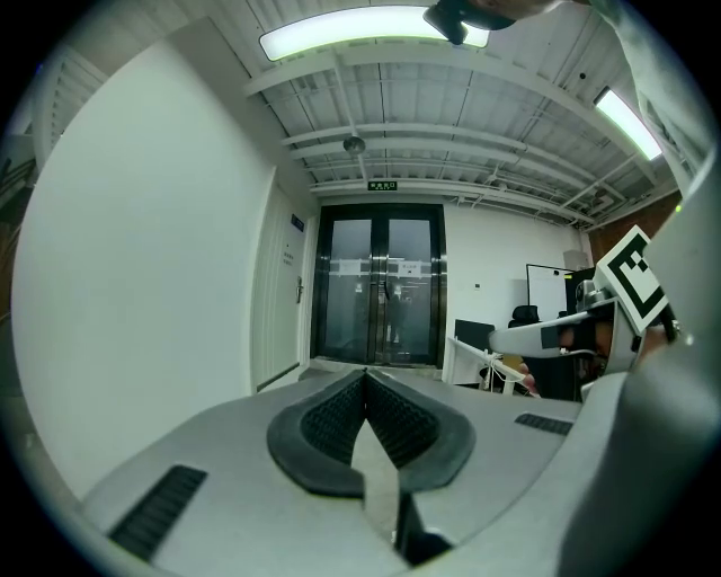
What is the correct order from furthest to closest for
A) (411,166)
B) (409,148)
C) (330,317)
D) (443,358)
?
(330,317), (443,358), (411,166), (409,148)

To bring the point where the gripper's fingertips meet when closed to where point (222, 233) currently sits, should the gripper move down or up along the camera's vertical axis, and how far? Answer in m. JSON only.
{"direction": "up", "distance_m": 0.418}

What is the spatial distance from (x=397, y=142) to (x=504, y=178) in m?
1.485

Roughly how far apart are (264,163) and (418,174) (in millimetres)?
1884

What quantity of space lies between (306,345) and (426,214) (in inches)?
103.36

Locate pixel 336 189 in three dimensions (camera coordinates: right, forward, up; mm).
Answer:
(-347, 2124, 1350)

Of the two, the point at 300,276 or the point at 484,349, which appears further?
the point at 300,276

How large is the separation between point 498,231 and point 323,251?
2.739 meters

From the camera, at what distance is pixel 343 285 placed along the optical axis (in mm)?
2511

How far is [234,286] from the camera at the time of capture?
1.075 m

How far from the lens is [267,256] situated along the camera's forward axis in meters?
1.462

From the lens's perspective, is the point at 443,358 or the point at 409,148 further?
the point at 443,358

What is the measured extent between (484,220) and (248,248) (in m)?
3.052

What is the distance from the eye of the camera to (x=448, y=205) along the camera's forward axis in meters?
2.284

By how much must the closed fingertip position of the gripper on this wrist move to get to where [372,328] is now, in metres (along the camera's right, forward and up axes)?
(0.143, 2.269, -0.519)

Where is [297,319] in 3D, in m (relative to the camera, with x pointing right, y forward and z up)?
(-0.824, 2.106, -0.403)

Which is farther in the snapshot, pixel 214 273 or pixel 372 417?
pixel 214 273

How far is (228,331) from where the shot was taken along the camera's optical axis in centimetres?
101.3

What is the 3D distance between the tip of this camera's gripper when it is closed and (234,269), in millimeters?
1350

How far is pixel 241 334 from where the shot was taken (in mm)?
1142

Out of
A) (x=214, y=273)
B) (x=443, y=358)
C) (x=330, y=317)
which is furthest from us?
(x=330, y=317)

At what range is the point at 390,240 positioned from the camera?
2464mm

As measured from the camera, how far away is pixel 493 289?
2.079m

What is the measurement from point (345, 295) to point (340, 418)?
2426 mm

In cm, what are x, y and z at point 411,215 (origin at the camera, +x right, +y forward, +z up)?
(76.8, 244.1, 111.7)

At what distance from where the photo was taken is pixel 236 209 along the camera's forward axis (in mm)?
999

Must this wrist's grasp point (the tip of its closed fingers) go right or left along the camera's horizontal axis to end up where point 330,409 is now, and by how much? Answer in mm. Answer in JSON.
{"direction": "left", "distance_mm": 23}
